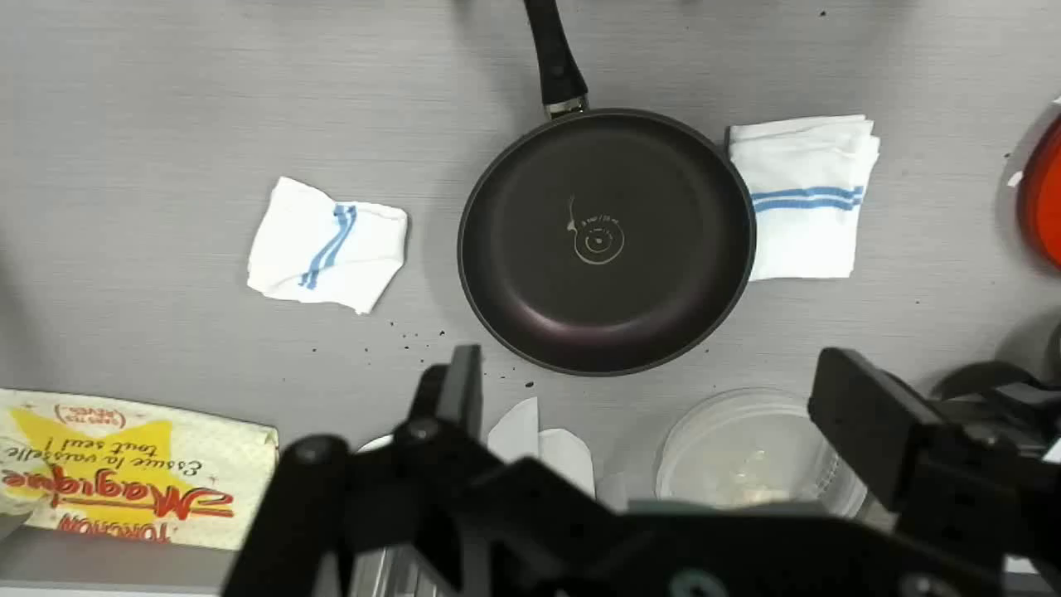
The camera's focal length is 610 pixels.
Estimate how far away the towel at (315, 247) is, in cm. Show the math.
Real size: about 16.5 cm
Opposite edges: (257, 231), (397, 270)
Size in the image = sqrt((397 - 257)^2 + (270 - 231)^2) = 145 px
Distance = focal length * real size / size in the image = 610 * 16.5 / 145 = 69.4 cm
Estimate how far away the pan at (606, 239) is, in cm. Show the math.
Real size: about 28.0 cm
Opposite edges: (489, 166), (754, 243)
Size in the image = sqrt((754 - 489)^2 + (243 - 166)^2) = 276 px
Distance = focal length * real size / size in the image = 610 * 28.0 / 276 = 61.9 cm
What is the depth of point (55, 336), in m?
0.791
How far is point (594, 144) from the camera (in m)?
0.632
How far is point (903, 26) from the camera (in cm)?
56.9
